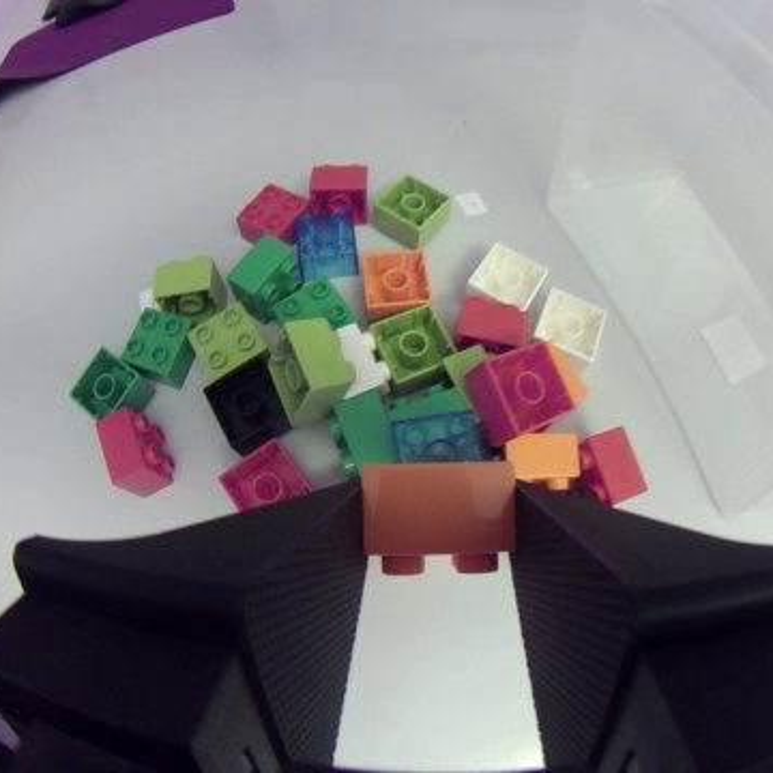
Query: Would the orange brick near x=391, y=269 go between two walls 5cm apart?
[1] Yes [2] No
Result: 1
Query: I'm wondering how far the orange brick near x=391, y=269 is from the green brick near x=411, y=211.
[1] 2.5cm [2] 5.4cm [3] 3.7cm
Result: 3
